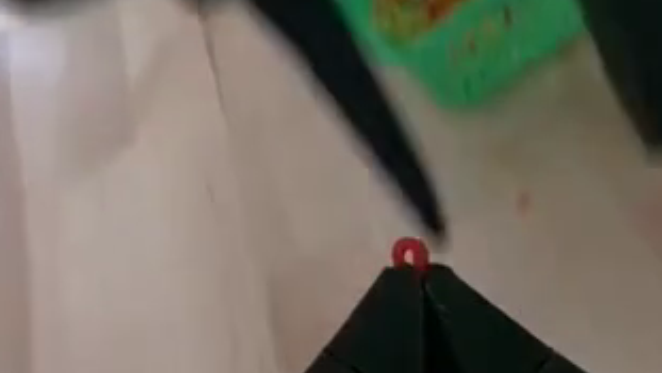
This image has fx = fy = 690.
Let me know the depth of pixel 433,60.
21.6 centimetres
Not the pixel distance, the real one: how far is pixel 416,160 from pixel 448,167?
13.1 centimetres
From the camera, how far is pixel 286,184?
28.0 centimetres
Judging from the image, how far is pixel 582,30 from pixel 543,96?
2.7 centimetres
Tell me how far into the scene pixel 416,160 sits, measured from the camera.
12.2 centimetres
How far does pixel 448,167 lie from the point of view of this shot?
25.0 centimetres
